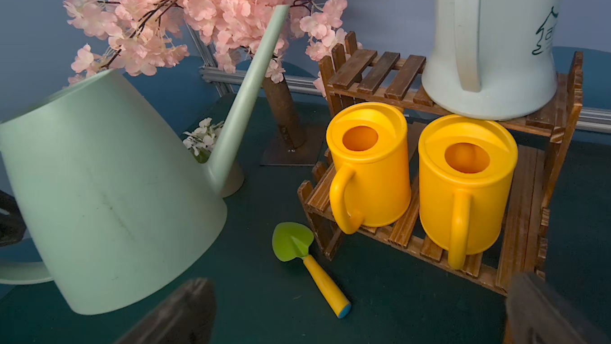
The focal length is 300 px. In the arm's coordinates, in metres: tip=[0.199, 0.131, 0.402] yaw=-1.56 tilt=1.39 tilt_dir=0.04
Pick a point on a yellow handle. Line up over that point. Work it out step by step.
Yellow handle: pixel (311, 266)
Where the gripper would land: below the picture
Gap right in the picture ≈ -0.122 m
Gap up in the picture ≈ 0.228 m
Picture right, in the arm's axes = (cos(yaw), sin(yaw)) = (cos(-1.56), sin(-1.56)) = (0.011, -1.000)
Picture up, in the arm's axes = (-sin(yaw), cos(yaw)) = (1.000, 0.011)
Move = gap right * picture right + gap up * picture up = -0.122 * (0.011, -1.000) + 0.228 * (1.000, 0.011) = (0.227, 0.125) m
Goal = tip + move = (0.199, 0.131) + (0.227, 0.125) = (0.426, 0.256) m
Length of the move = sqrt(0.227^2 + 0.125^2) = 0.259 m
Already lined up (within 0.02 m)? 0.259 >= 0.02, so no
